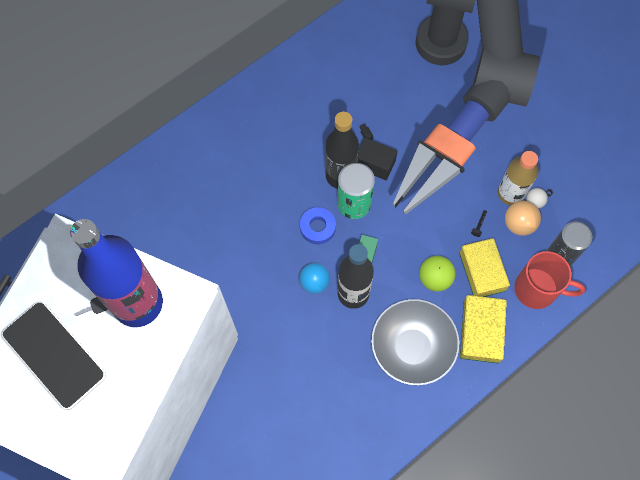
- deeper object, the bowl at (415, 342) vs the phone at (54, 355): The bowl
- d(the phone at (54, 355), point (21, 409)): 0.3 ft
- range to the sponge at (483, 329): 5.0 ft
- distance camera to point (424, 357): 5.0 ft
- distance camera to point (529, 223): 5.1 ft
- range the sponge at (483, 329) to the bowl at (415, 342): 0.4 ft
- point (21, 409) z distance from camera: 3.9 ft
